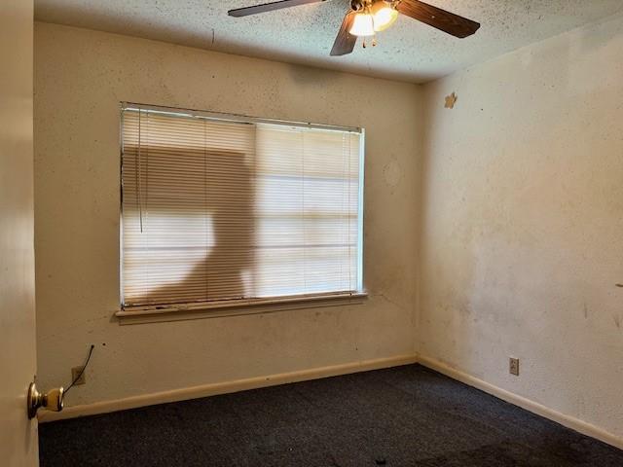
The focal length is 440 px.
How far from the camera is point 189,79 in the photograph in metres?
2.97

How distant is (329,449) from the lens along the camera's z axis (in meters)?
2.38

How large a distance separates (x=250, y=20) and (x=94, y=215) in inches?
60.6

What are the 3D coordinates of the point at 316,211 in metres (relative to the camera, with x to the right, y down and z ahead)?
(0.04, -0.17, 3.45)

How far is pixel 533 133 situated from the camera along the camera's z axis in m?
2.84

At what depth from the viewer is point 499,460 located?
2270 millimetres

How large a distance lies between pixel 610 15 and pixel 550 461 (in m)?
2.44

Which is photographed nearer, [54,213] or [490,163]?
[54,213]

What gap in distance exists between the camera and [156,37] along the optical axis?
2.82 meters

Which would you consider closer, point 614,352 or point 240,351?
point 614,352

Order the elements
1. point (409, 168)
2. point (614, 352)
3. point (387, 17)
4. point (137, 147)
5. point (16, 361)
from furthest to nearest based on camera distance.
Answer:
point (409, 168), point (137, 147), point (614, 352), point (387, 17), point (16, 361)

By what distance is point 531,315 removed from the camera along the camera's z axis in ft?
9.36

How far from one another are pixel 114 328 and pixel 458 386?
8.17 ft

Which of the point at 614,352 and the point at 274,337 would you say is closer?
the point at 614,352

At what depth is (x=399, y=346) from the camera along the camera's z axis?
3787 millimetres

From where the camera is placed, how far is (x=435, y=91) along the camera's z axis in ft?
12.0

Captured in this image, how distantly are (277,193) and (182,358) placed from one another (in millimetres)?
1359

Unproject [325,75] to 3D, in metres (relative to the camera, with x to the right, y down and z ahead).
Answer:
(0.11, -1.24, 3.42)

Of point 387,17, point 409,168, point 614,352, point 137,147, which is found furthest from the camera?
point 409,168

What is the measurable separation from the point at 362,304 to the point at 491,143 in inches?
62.4

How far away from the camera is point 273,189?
3.26 metres

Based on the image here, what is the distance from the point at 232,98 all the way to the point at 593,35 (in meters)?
2.28

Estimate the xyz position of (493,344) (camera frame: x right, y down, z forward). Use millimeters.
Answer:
(1307, 803, 3137)
